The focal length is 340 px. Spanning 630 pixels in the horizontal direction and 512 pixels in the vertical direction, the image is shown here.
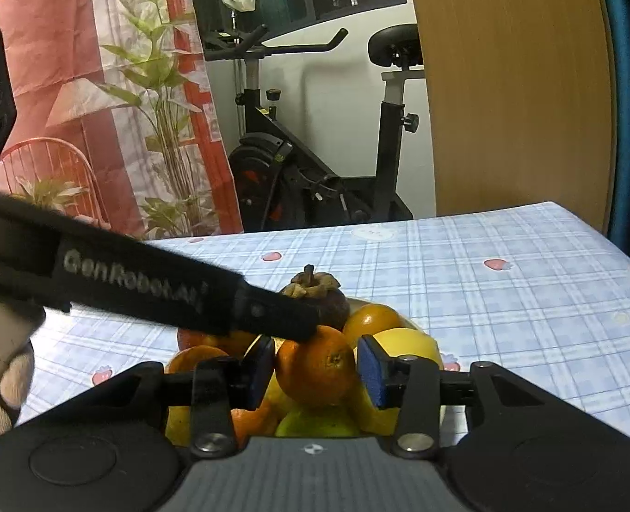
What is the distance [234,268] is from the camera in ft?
1.392

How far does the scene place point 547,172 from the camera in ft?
1.425

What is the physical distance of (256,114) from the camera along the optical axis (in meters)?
1.175

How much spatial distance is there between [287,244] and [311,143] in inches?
42.38

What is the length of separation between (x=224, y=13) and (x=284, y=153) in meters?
0.987

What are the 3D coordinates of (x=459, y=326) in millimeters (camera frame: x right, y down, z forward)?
(117, 56, 259)

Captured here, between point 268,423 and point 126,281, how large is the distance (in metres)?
0.103

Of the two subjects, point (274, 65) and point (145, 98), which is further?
point (274, 65)

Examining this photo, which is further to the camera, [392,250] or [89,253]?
[392,250]

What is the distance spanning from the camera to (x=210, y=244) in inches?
20.13

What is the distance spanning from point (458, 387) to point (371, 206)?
1.029m

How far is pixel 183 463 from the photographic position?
5.0cm

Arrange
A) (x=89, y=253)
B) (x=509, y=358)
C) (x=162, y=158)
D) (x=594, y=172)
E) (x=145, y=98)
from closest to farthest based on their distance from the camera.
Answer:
(x=89, y=253), (x=509, y=358), (x=594, y=172), (x=145, y=98), (x=162, y=158)

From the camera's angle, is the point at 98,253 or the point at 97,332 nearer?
the point at 98,253

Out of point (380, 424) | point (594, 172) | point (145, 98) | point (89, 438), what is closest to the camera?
point (89, 438)

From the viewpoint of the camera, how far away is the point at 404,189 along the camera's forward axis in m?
1.252

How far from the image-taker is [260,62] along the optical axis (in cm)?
136.5

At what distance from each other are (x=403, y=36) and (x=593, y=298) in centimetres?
67.5

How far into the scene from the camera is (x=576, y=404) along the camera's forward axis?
0.160m

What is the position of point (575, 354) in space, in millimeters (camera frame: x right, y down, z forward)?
(192, 72, 195)

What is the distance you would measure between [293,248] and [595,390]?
0.371 meters

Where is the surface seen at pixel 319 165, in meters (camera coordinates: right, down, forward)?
(0.016, -0.295, 1.110)

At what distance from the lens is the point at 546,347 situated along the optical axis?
212mm
